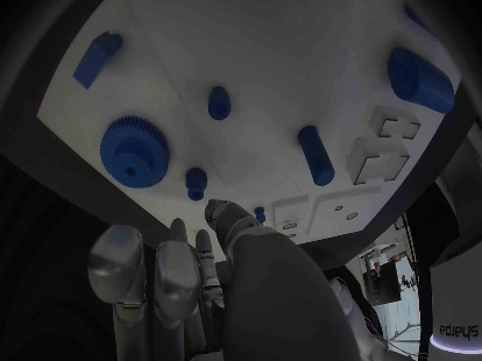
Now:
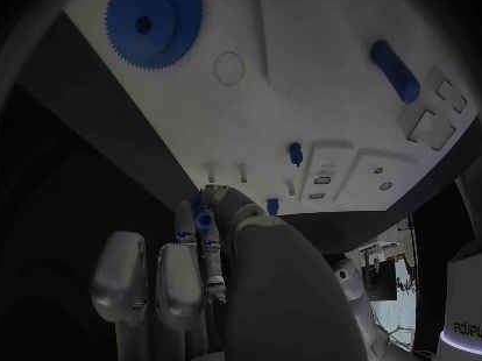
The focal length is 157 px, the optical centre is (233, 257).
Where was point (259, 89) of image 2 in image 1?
[219, 183]
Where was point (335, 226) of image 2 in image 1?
[318, 250]
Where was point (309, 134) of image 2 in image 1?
[268, 199]
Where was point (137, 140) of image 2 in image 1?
[139, 219]
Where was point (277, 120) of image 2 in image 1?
[239, 197]
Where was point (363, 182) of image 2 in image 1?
[329, 218]
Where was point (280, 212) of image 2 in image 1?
hidden
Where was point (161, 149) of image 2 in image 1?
[158, 223]
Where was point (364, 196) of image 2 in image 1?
[335, 226]
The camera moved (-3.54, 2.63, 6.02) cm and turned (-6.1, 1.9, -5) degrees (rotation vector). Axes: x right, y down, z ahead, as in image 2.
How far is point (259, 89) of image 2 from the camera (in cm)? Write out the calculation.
In image 1: (219, 183)
Lens distortion: too large to triangulate
Depth: about 10.0 cm
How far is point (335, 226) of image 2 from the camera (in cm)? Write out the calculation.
In image 1: (318, 250)
Lens distortion: too large to triangulate
Depth: about 36.1 cm
